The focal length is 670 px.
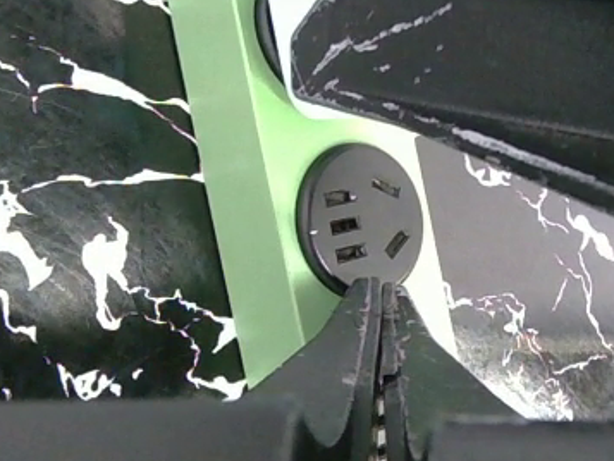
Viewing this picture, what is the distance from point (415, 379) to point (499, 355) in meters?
0.147

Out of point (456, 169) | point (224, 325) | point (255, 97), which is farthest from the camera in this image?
point (456, 169)

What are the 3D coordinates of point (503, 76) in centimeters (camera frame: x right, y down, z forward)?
(2.7, -2.1, 8.8)

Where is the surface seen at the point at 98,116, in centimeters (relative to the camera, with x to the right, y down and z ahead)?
(-4.6, -2.6, 15.4)

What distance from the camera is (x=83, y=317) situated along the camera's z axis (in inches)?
5.86

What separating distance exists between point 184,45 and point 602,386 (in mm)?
204

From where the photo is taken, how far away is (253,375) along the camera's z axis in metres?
0.090

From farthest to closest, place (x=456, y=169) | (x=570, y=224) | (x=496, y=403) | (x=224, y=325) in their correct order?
(x=570, y=224) > (x=456, y=169) > (x=224, y=325) > (x=496, y=403)

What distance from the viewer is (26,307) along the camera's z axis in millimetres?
143

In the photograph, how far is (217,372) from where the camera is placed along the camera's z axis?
0.541 feet

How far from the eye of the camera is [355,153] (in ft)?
0.502

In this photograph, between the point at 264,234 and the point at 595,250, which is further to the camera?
the point at 595,250

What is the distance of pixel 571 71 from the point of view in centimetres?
7.9

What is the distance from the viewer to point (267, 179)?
0.145 m

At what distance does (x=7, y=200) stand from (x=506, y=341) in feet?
0.522

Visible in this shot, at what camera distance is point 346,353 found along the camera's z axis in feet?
0.328

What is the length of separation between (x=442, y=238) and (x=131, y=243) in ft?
0.328

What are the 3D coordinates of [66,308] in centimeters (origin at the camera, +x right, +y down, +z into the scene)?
(-5.0, 1.6, 14.7)

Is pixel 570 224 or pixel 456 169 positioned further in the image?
pixel 570 224

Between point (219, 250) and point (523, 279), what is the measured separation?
0.393 ft

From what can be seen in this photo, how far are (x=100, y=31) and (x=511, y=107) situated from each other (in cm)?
10.5

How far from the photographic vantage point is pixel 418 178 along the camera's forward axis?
0.167m
